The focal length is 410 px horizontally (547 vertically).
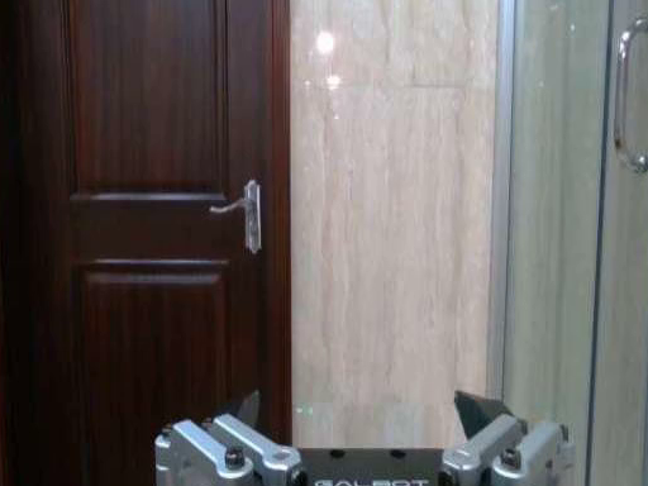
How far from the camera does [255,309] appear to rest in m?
1.163

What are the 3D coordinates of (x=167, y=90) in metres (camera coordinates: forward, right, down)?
(1.160, -0.432, -0.317)

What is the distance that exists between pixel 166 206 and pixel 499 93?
917 millimetres

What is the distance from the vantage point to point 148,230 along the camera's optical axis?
116.9 centimetres

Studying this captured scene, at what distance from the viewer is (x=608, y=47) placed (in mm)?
629

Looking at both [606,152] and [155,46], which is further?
[155,46]

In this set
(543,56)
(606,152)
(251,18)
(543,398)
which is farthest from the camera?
(251,18)

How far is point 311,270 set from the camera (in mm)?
1057

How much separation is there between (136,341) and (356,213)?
0.692m

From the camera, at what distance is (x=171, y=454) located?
0.150 m

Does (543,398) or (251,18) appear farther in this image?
(251,18)

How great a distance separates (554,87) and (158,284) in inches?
41.69

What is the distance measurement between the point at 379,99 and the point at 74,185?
0.866 meters

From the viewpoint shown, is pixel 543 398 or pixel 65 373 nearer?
pixel 543 398

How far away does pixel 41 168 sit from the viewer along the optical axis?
1.171 metres

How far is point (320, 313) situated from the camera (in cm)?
105.9

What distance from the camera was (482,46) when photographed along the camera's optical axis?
103.1 centimetres

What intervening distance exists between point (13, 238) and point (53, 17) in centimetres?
46.9

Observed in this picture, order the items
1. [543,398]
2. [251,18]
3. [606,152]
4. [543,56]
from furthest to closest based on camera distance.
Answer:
[251,18] → [543,56] → [543,398] → [606,152]

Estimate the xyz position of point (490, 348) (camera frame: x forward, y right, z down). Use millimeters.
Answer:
(1018, 427, 202)

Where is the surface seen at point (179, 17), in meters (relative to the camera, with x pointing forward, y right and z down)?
(1.155, -0.397, -0.466)

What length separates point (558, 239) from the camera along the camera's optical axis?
0.791 metres

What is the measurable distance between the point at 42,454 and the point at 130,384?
1.017 ft
